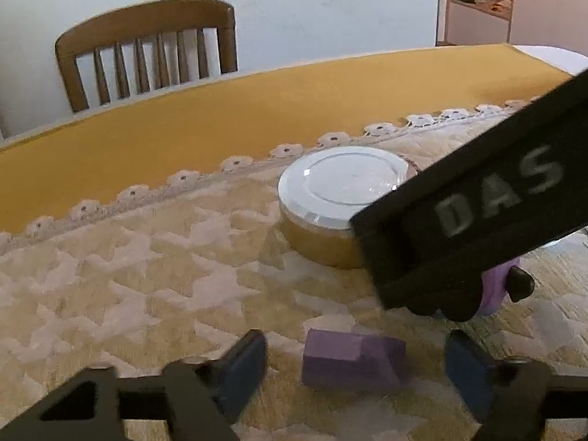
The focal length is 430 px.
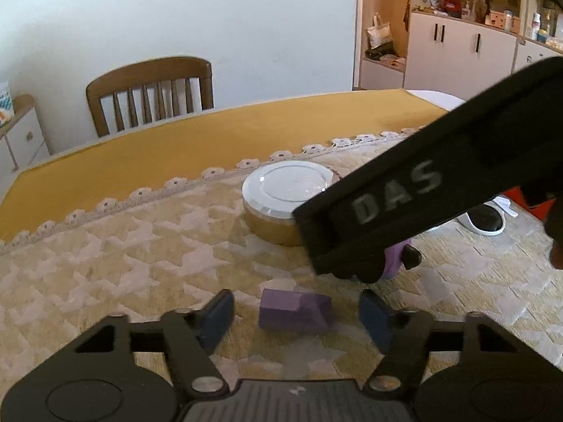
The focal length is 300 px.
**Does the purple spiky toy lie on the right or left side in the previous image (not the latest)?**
right

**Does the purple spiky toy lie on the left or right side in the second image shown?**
right

